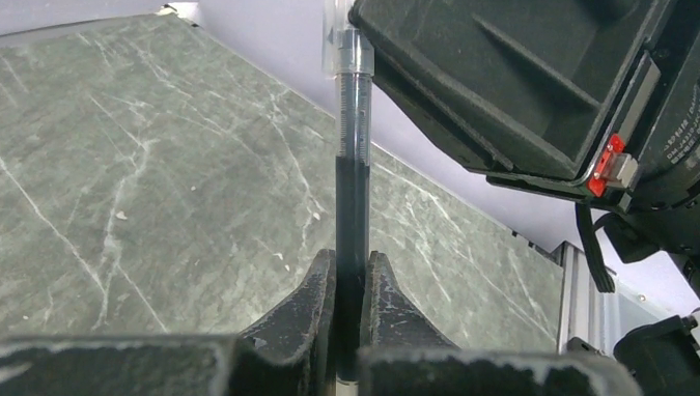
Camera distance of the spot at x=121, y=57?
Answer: 58.5 cm
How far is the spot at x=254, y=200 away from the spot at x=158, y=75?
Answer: 23.1 cm
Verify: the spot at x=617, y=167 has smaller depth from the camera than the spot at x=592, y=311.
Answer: yes
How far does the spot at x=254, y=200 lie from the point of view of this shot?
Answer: 49.5 cm
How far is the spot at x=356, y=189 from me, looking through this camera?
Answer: 12.2 cm
